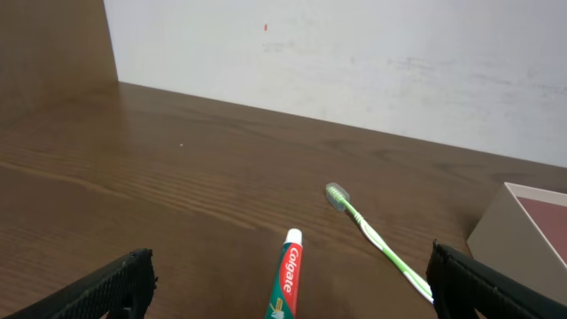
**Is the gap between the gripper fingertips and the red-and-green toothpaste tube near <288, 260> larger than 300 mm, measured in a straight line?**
nope

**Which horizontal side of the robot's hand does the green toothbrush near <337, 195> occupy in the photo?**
right

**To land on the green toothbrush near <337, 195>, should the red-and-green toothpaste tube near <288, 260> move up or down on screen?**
up

